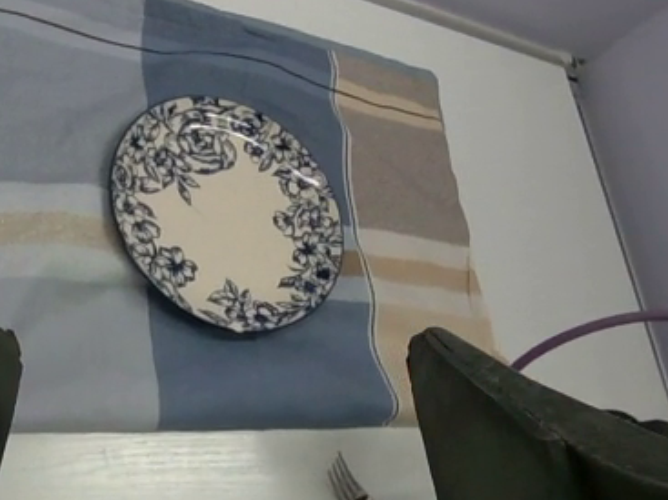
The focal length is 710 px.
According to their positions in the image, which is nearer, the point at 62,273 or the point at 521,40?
the point at 62,273

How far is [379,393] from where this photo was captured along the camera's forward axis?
2.007ft

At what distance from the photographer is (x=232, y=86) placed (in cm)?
65.2

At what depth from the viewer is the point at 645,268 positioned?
0.969 meters

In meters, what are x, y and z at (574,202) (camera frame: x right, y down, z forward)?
(0.288, -0.057, 0.909)

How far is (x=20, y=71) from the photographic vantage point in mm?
534

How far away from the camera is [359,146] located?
2.373 feet

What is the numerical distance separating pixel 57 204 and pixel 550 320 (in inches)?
20.88

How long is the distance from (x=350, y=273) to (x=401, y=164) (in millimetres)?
157

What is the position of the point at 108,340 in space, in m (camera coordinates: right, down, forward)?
(-0.162, 0.065, 0.495)

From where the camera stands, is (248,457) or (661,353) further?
(661,353)

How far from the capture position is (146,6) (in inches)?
24.82

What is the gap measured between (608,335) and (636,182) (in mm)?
254

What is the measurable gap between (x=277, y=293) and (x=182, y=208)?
0.345 ft

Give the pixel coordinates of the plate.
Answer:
(228, 215)

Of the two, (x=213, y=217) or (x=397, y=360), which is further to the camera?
(x=397, y=360)

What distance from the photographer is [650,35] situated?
1006 mm

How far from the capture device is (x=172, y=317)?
20.89 inches
